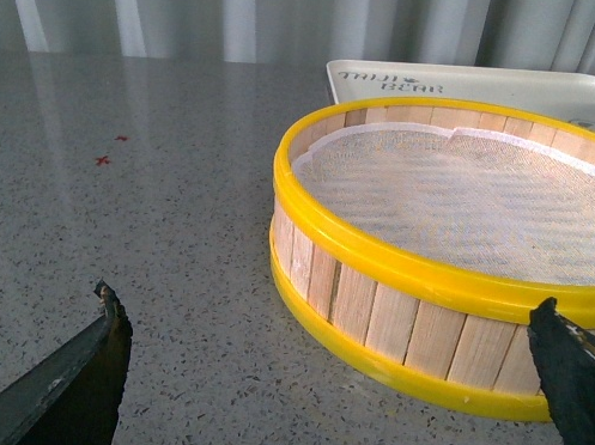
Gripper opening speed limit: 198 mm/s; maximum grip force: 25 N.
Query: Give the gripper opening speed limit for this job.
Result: 198 mm/s
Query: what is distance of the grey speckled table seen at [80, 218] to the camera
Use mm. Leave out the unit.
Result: 314
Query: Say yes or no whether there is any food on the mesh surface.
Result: No, it's empty.
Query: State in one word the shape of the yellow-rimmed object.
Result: Round
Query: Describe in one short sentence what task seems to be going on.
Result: The gripper seems to be picking up or placing a steamer basket.
